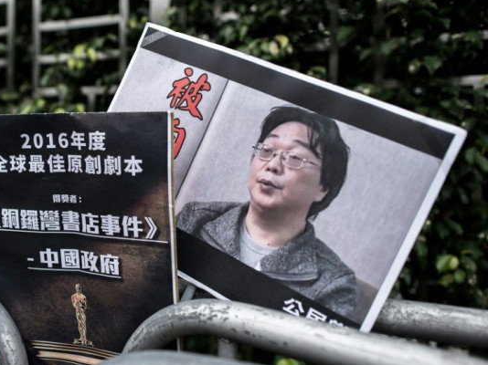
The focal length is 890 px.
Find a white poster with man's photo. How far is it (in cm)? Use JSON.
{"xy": [288, 178], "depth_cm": 110.4}
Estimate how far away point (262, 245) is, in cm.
111.8
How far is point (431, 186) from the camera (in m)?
1.033
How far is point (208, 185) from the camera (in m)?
1.158
